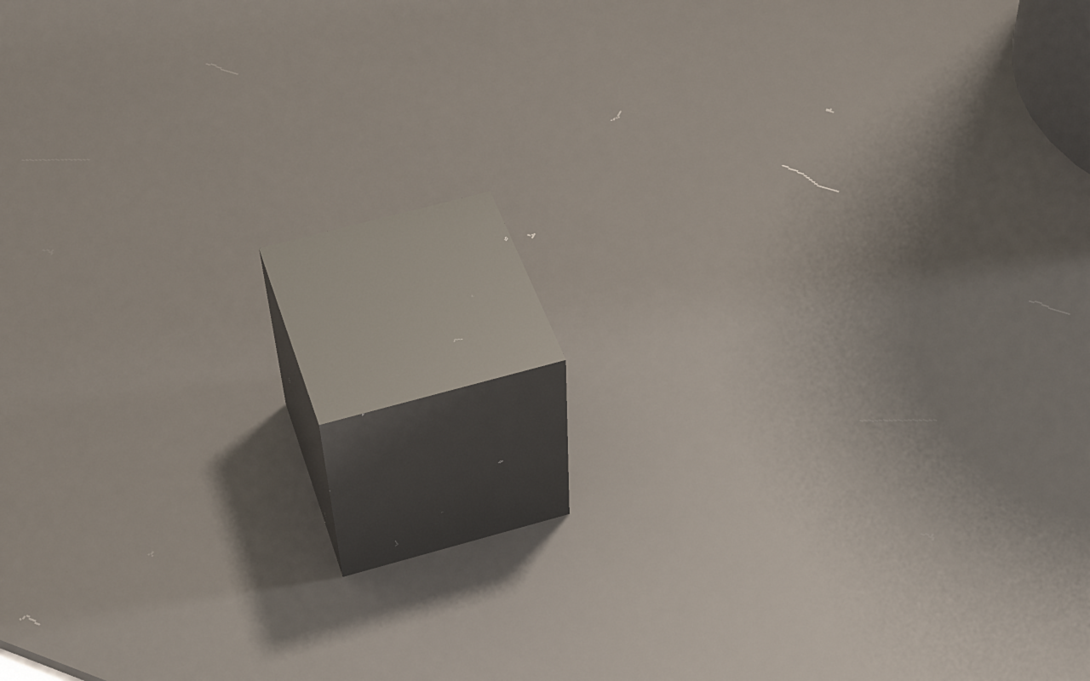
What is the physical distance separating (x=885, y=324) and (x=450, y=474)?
91mm

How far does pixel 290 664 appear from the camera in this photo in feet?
1.141

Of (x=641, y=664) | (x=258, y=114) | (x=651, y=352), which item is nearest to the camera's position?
(x=641, y=664)

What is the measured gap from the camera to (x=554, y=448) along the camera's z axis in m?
0.352

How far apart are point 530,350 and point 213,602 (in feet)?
0.222

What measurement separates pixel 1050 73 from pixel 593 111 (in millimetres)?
87

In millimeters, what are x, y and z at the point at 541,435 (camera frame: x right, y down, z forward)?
(-1, 15, 349)

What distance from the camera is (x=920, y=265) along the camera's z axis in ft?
1.319

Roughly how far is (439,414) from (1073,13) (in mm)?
146

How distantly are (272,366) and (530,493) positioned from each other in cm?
5.9

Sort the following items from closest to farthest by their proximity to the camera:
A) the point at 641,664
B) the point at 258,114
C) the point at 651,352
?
the point at 641,664
the point at 651,352
the point at 258,114

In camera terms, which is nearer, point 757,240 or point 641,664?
point 641,664

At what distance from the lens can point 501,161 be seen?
42.3 cm

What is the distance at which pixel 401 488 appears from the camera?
0.347 metres

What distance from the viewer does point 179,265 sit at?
406 mm

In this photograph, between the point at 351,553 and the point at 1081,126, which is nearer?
the point at 351,553

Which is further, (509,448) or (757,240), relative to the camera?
(757,240)

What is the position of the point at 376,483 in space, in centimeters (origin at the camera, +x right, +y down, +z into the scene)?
(-2.6, 2.2, 34.4)

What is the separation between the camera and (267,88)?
0.438 meters

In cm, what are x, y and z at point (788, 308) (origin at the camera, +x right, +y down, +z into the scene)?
(4.4, -0.6, 39.6)

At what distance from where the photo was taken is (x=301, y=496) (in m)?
0.370

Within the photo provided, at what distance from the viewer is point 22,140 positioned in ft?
1.409

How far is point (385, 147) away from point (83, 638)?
0.120 metres
